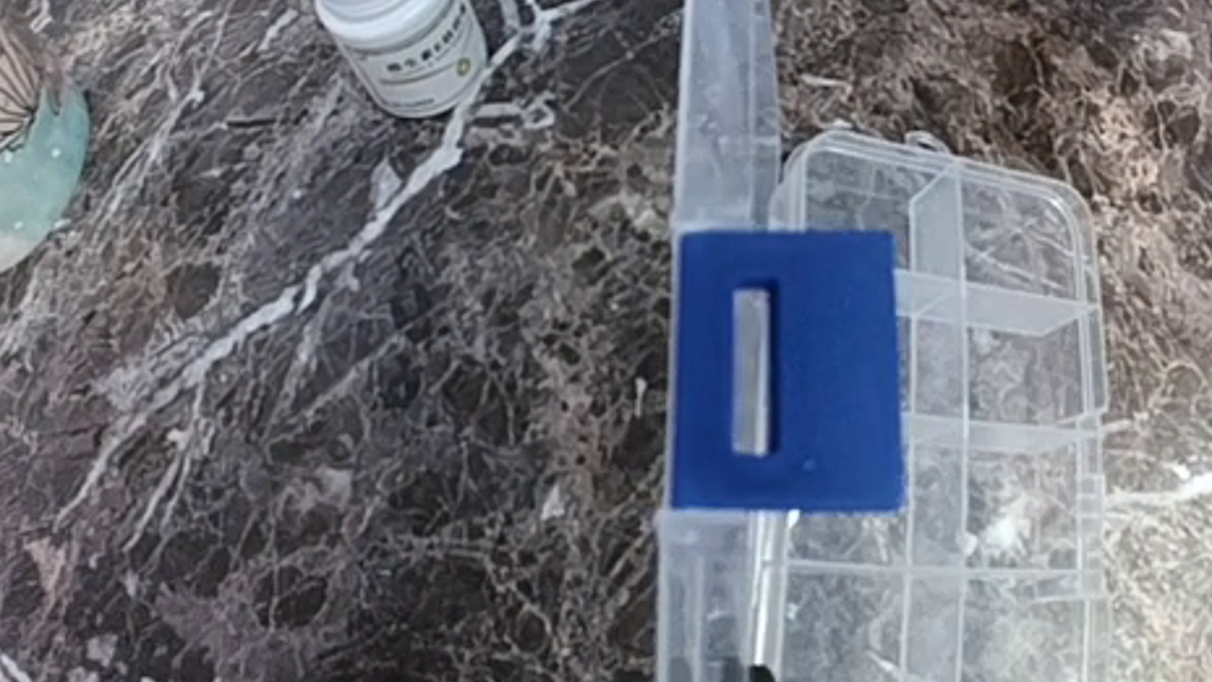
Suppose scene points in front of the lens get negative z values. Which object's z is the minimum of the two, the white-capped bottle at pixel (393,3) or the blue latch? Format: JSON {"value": "the white-capped bottle"}
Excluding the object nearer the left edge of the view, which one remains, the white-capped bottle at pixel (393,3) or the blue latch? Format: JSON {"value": "the blue latch"}
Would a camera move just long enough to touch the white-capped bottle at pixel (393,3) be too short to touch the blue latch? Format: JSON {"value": "no"}
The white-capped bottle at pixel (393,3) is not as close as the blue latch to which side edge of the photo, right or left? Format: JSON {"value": "right"}
